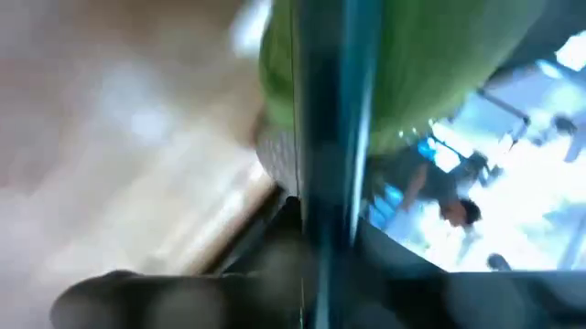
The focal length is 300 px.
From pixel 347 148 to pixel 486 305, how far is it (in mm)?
36

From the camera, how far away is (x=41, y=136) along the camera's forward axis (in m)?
0.12

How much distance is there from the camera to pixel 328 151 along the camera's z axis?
6.5cm

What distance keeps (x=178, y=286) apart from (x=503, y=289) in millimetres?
42

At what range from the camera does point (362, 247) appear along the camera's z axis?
2.79 inches

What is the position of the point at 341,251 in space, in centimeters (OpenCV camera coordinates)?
(1.3, 2.3, 7.6)

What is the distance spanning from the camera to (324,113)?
0.06 meters

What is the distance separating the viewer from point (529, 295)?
0.04 meters

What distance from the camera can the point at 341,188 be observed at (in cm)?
6.9

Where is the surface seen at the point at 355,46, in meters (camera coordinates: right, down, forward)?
(0.012, -0.021, 0.055)

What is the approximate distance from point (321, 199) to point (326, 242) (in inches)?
0.50

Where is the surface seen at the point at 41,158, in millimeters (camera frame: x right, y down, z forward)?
(-104, -2, 123)

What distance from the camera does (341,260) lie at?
0.08 meters

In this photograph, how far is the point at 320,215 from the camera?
0.237 feet

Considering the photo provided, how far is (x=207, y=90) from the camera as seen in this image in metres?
0.19

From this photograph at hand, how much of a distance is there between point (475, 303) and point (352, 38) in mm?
46
